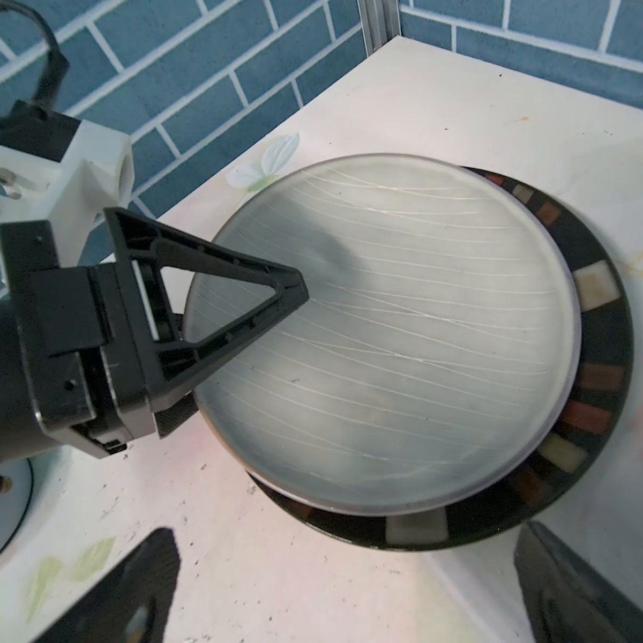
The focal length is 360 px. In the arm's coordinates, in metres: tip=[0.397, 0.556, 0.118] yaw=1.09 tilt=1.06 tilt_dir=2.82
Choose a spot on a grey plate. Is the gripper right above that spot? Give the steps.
Grey plate: pixel (398, 394)
Where the gripper would land: (390, 563)
Offset right in the picture ≈ 0.014 m
Offset up in the picture ≈ 0.071 m
Picture right, in the arm's axes = (cos(yaw), sin(yaw)) = (cos(1.09), sin(1.09)) = (0.462, 0.887)
Picture up, in the arm's axes = (-sin(yaw), cos(yaw)) = (-0.887, 0.462)
Move = offset right · picture right + offset up · picture up = 0.014 · (0.462, 0.887) + 0.071 · (-0.887, 0.462) = (-0.057, 0.045) m
Goal = tip + move = (0.397, 0.556) + (-0.057, 0.045) = (0.340, 0.601) m
Distance to move = √((-0.057)² + 0.045²) = 0.073 m
Lined up (within 0.02 m)? 0.073 ≥ 0.02, so no
